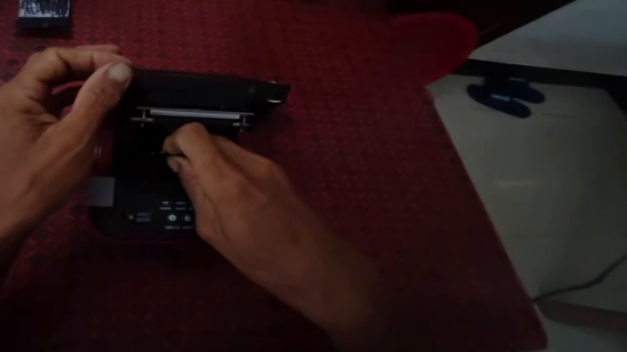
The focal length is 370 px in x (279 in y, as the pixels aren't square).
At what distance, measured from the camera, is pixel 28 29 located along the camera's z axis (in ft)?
0.961

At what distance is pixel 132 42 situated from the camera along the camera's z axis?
351 millimetres

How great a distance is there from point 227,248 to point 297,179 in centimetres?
20.4

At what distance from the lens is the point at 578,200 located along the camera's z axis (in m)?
1.989

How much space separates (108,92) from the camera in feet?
0.545

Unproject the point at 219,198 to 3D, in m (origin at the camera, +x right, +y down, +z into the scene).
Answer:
(-0.048, 0.018, 0.201)

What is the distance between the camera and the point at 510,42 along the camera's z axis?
1588 millimetres

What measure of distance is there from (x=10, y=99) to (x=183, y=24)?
1.019 feet

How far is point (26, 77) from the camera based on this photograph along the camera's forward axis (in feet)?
0.501

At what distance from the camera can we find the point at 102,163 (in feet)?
0.765

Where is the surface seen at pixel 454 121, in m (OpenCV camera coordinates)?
(0.540, -0.315, 1.785)

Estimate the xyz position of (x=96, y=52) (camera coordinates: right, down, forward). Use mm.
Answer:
(-121, -92, 177)

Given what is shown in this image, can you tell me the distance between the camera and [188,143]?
20.5cm

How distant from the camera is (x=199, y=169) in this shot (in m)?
0.203
